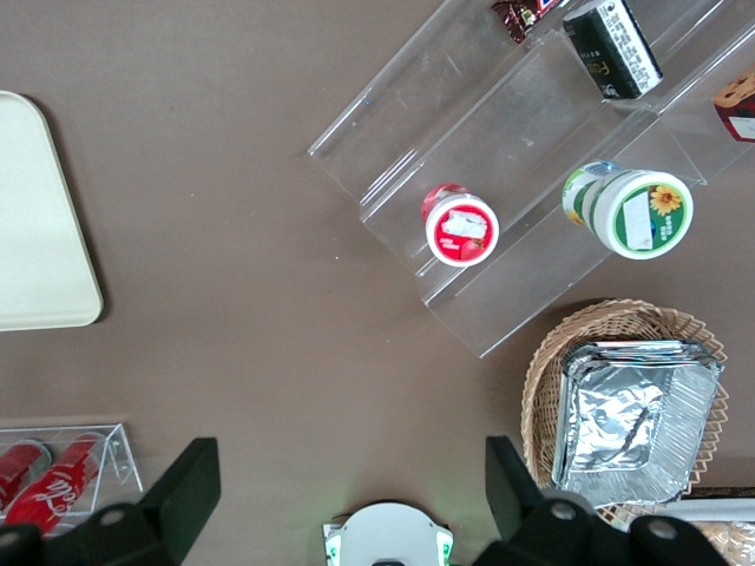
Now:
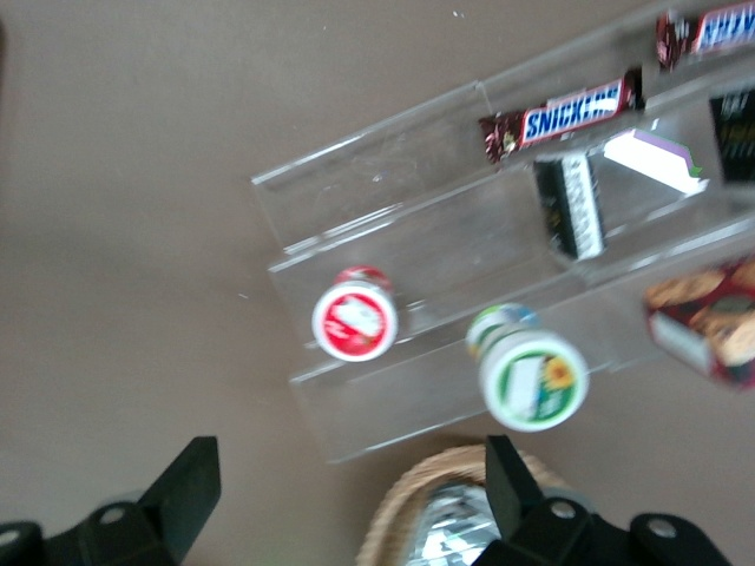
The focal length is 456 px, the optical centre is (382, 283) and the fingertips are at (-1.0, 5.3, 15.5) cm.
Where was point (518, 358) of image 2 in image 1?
[626, 200]
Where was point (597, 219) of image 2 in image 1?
[646, 50]
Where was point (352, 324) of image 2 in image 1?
[462, 234]
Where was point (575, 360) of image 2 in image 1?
[675, 182]
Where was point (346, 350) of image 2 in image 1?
[464, 258]
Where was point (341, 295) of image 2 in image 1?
[444, 212]
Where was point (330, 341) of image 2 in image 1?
[449, 255]
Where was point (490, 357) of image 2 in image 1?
[598, 211]
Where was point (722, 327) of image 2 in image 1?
out of view
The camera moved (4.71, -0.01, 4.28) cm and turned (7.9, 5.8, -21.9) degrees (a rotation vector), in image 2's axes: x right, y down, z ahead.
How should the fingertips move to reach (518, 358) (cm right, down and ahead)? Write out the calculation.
In image 1: (626, 200)
Lens distortion: small
Without the rotation = (626, 200) rotated by (-7.9, -5.8, 21.9) degrees = (571, 348)
Parallax in x = 571 − 518 = 53 px
Pixels from centre = 571 − 382 = 189 px
Depth = (focal length × move right − pixels from centre × move ahead) / parallax = (456 × 4.71 − 189 × 4.28) / 53 = (2147.76 − 808.92) / 53 = 1338.84 / 53 = 25.3 cm
Right of the camera = (x − centre x) × depth / focal length = (518 − 382) × 25.3 / 456 = 7.5 cm
Down from the camera = (y − centre y) × depth / focal length = (358 − 283) × 25.3 / 456 = 4.2 cm
From the fingertips = (right, down, depth) − fingertips = (7.5, 4.2, 25.3) − (-1.0, 5.3, 15.5) = (8.5, -1.1, 9.8) cm
Between the fingers? no
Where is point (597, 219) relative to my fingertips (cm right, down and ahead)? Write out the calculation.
In image 1: (646, 50)
Lens distortion: small, but the shift is too small to rely on once the turn is undone
Estimated depth ≈ 32.2 cm
Right of the camera = (x − centre x) × depth / focal length = (597 − 382) × 32.2 / 456 = 15.2 cm
Down from the camera = (y − centre y) × depth / focal length = (219 − 283) × 32.2 / 456 = -4.5 cm
From the fingertips = (right, down, depth) − fingertips = (15.2, -4.5, 32.2) − (-1.0, 5.3, 15.5) = (16.2, -9.8, 16.7) cm
Between the fingers? no
